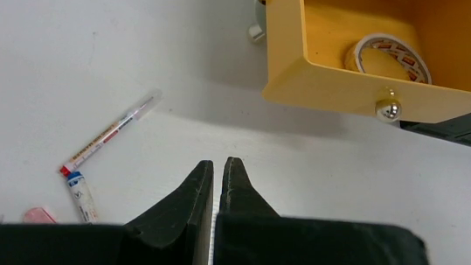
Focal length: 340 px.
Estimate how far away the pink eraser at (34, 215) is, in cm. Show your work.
Physical size ≈ 2.3 cm
Endpoints: (24, 215), (51, 215)
Size in pixels = 51 - 24 = 27 px
Depth = focal length · physical size / size in pixels = 340 · 2.3 / 27 = 29.0 cm
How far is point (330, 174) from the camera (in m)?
0.427
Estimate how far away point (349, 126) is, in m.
0.458
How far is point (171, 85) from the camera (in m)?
0.398
